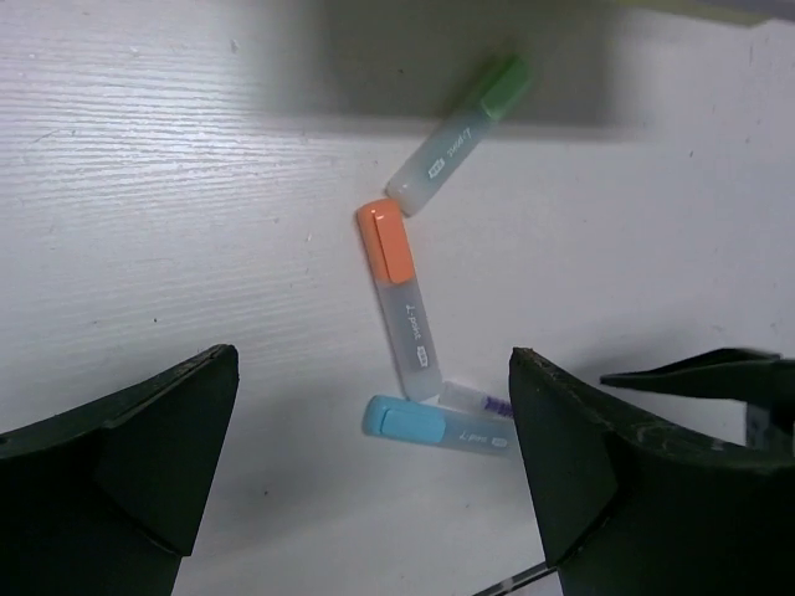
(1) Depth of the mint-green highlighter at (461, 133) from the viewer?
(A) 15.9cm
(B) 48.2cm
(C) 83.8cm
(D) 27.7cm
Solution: D
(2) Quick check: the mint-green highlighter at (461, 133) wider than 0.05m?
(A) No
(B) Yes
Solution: A
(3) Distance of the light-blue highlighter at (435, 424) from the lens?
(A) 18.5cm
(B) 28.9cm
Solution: B
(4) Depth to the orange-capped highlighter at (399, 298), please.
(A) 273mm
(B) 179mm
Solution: A
